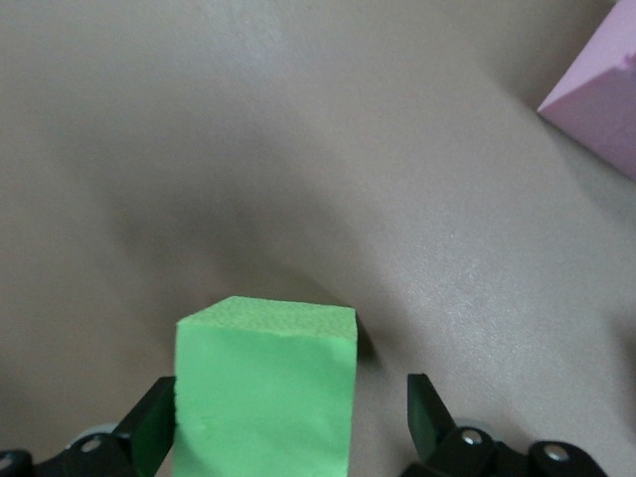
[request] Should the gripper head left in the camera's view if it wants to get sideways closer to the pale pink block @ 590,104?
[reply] No
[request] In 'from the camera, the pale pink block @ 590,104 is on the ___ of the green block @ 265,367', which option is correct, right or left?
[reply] Right
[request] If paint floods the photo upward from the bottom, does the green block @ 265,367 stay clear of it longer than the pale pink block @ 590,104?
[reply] No
